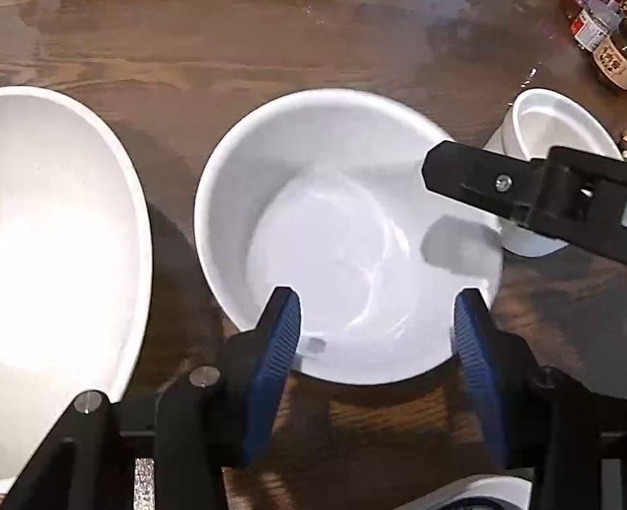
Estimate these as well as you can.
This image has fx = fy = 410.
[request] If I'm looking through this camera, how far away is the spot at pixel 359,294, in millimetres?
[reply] 173 millimetres, roughly.
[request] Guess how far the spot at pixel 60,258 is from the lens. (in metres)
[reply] Roughly 0.149 metres.
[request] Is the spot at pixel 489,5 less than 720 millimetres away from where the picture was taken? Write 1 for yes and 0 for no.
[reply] 1
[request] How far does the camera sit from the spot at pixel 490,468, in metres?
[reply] Looks like 0.161 metres.
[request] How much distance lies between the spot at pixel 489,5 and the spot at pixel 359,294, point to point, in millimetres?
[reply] It comes to 338 millimetres.
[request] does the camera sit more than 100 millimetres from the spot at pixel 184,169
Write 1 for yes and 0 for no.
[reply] 1
